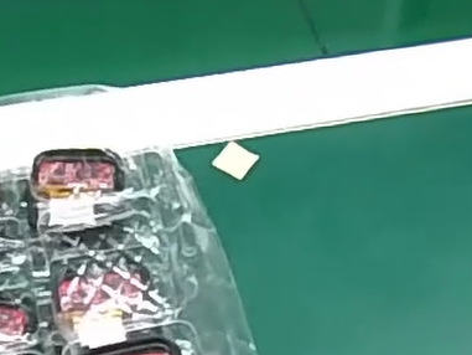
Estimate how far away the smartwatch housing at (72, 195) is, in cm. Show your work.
Edge pixels: (31, 187), (123, 187)
Actual span ≈ 3.7 cm
Apparent span = 123 - 31 = 92 px
Focal length ≈ 810 px
Distance from the camera = focal length * actual span / apparent span = 810 * 3.7 / 92 = 32.6 cm
